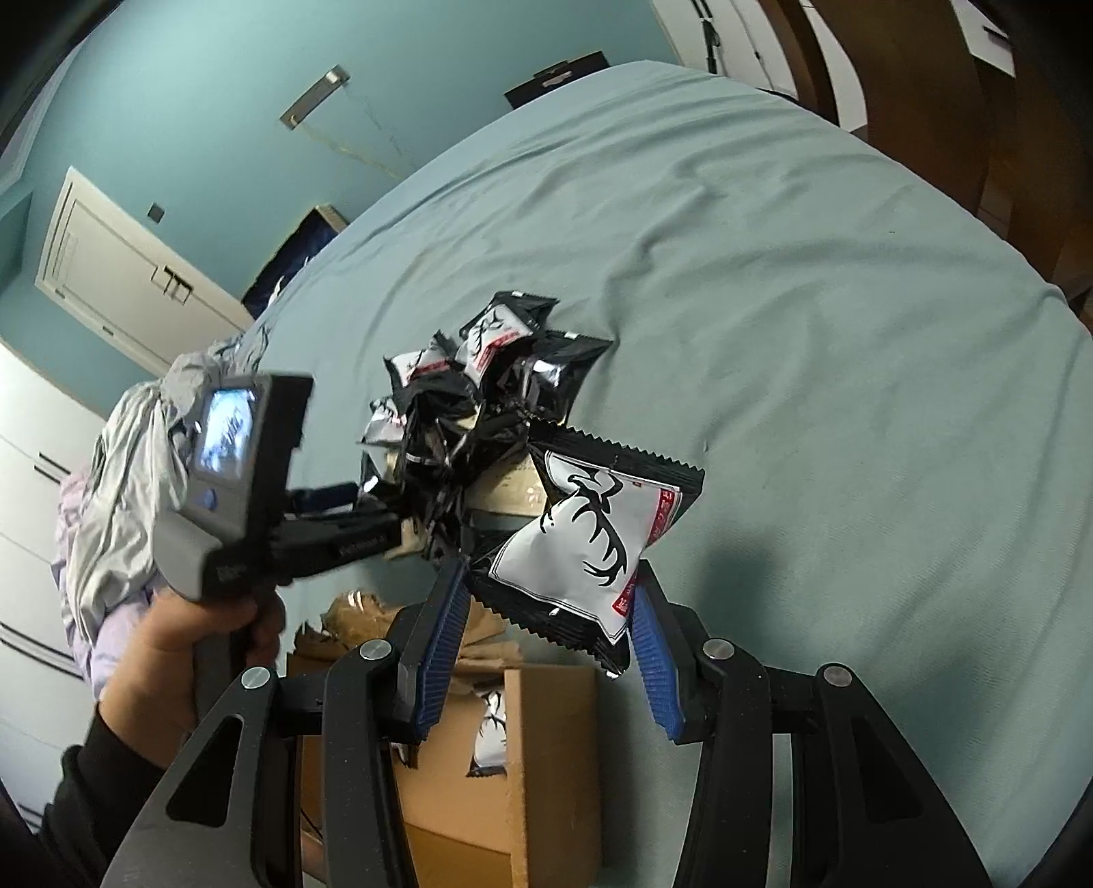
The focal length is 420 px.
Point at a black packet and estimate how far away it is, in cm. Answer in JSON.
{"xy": [563, 578], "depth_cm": 10.9}
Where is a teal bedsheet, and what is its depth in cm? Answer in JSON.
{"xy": [871, 377], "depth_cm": 17.4}
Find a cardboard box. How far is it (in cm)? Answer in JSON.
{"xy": [544, 824], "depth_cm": 12.1}
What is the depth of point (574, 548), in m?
0.111
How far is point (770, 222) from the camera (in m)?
0.245
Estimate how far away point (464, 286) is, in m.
0.397
